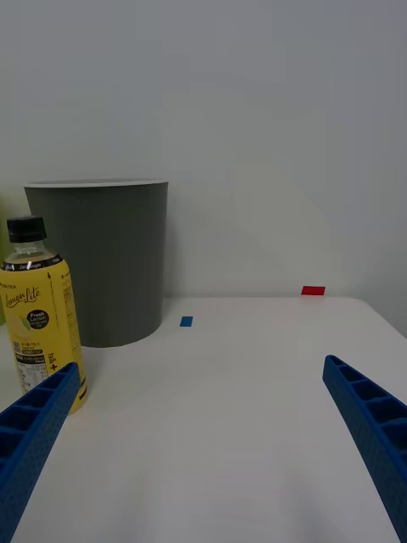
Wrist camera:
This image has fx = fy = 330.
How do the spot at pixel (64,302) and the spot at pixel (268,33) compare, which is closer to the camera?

spot at pixel (64,302)

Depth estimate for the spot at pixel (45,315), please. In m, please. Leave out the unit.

0.31

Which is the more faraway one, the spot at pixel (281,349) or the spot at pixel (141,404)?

spot at pixel (281,349)

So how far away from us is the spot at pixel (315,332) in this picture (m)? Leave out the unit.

0.51

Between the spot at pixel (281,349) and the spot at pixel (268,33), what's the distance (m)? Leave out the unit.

0.47

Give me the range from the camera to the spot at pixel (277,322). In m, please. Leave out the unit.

0.55

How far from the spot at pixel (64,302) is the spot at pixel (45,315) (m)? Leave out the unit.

0.02

